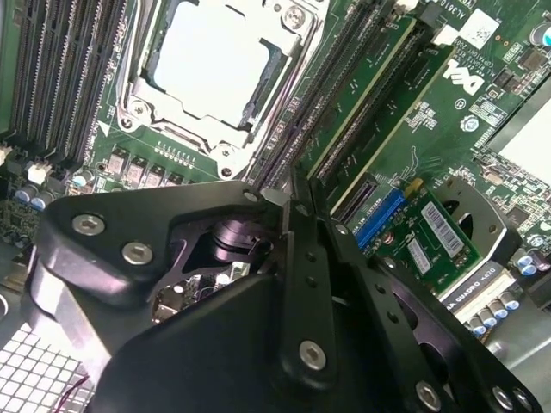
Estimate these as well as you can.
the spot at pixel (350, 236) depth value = 13 cm.
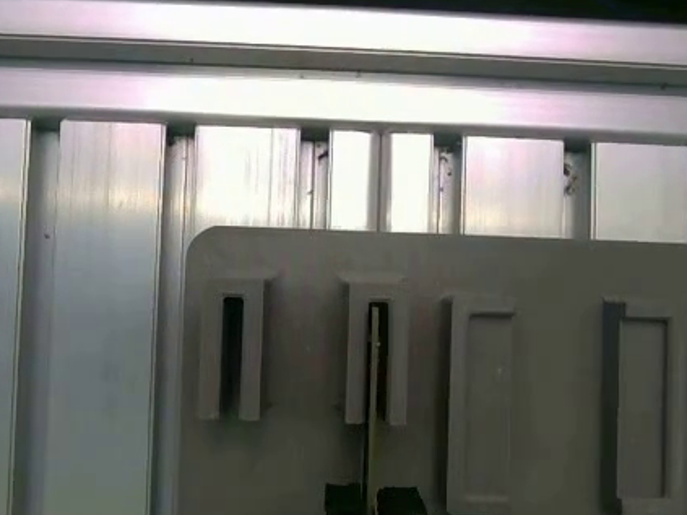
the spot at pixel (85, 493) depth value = 18 cm.
